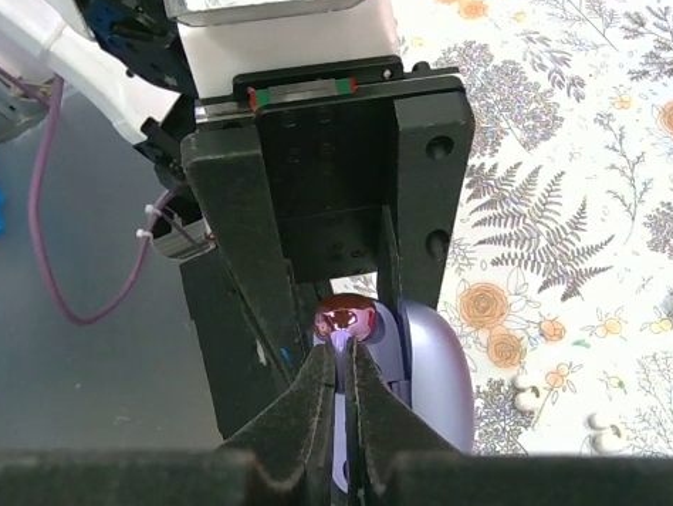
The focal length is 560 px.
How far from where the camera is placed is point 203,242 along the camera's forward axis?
1.849ft

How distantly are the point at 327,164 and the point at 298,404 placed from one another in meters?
0.091

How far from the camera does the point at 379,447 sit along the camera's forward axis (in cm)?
7.9

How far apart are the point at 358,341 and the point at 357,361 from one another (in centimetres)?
1.7

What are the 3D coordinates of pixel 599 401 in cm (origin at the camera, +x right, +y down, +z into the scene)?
(19.2, 10.8, 39.5)

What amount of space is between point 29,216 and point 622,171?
628 millimetres

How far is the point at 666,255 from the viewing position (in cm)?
42.7

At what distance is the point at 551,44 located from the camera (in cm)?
54.4

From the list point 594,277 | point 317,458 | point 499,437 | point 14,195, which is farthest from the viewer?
point 14,195

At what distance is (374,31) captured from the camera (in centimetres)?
15.7

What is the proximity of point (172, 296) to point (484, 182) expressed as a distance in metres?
0.315

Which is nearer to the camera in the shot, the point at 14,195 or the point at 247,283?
the point at 247,283

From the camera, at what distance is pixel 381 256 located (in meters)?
0.200

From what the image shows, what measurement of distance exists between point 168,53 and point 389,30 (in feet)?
0.447

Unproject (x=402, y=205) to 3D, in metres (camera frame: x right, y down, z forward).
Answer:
(0.020, -0.014, 0.167)

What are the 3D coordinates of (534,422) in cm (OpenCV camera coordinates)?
(14.6, 12.5, 40.2)

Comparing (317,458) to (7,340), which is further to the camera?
(7,340)

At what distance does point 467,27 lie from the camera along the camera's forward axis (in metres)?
0.583

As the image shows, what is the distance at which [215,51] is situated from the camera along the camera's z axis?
0.154m

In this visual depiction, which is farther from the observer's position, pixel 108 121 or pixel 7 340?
pixel 108 121

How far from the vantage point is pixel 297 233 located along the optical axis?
0.193m

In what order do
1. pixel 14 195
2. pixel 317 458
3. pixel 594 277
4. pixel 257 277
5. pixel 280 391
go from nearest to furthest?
pixel 317 458
pixel 257 277
pixel 594 277
pixel 280 391
pixel 14 195

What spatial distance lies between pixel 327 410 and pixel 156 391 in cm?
45.3
